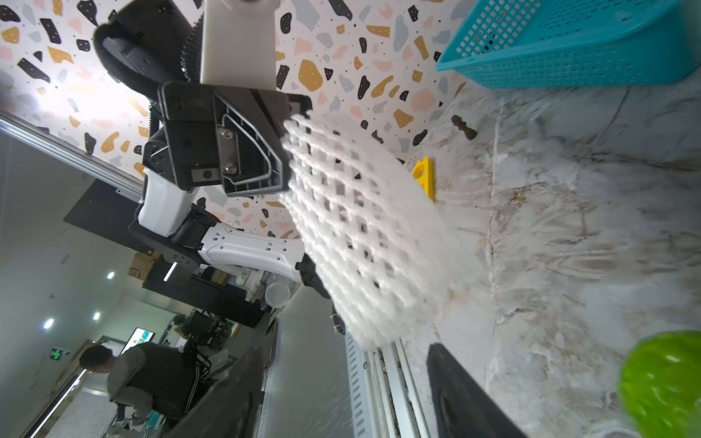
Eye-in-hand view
Input: What is the full left/right, up/down, forward/back move of the jaws toward the teal basket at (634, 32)? Reply in plain English.
Output: 8.5 inches to the right, 4.8 inches up and 6.4 inches forward from the fingertips.
